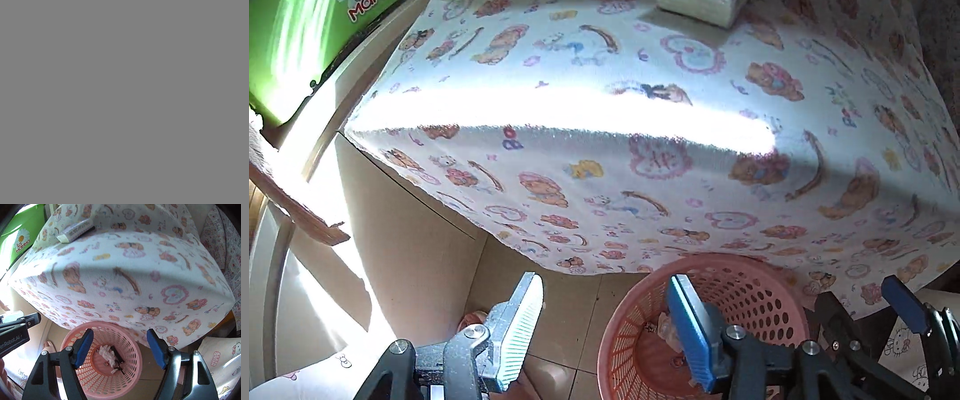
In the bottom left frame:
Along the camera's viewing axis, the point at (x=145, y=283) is 81 millimeters out.
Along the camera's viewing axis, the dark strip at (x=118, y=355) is 405 millimeters out.
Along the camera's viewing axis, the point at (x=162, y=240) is 129 millimeters out.
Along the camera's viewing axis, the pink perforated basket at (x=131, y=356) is 284 millimeters out.
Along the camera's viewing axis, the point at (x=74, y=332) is 258 millimeters out.
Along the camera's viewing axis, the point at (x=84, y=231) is 145 millimeters out.
